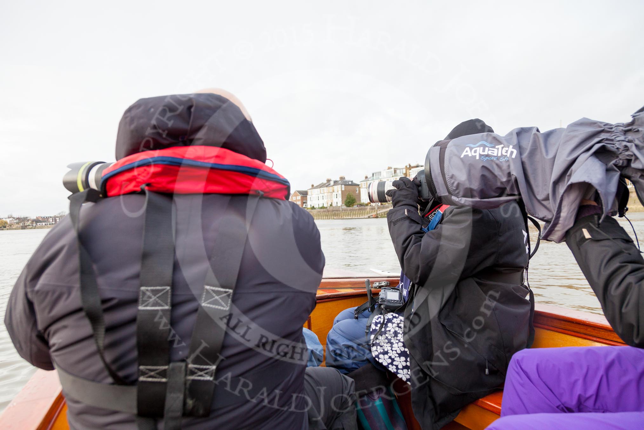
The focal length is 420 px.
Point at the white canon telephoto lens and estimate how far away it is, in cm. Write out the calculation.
Position in the image: (84, 175)
Endpoints: (62, 184), (113, 163)
Size in pixels = √((113 - 62)² + (184 - 163)²) = 55 px
True size ≈ 11.8 cm
Distance from the camera = focal length × true size / size in pixels = 420 × 11.8 / 55 = 90.1 cm
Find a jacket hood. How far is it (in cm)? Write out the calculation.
Position in the image: (187, 125)
Endpoints: (118, 124), (256, 130)
Size in pixels = √((256 - 118)² + (130 - 124)²) = 138 px
True size ≈ 25.7 cm
Distance from the camera = focal length × true size / size in pixels = 420 × 25.7 / 138 = 78.2 cm
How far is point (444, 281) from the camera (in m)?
1.29
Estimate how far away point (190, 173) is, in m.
0.75
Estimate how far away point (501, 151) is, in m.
0.89
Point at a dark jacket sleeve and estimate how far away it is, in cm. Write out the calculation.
Position in the image: (444, 242)
Endpoints: (392, 241), (496, 242)
Size in pixels = √((496 - 392)² + (242 - 241)²) = 104 px
True size ≈ 31.0 cm
Distance from the camera = focal length × true size / size in pixels = 420 × 31.0 / 104 = 125.2 cm
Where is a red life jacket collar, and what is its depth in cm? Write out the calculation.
Position in the image: (193, 174)
Endpoints: (104, 171), (287, 180)
Size in pixels = √((287 - 104)² + (180 - 171)²) = 183 px
True size ≈ 33.2 cm
Distance from the camera = focal length × true size / size in pixels = 420 × 33.2 / 183 = 76.2 cm
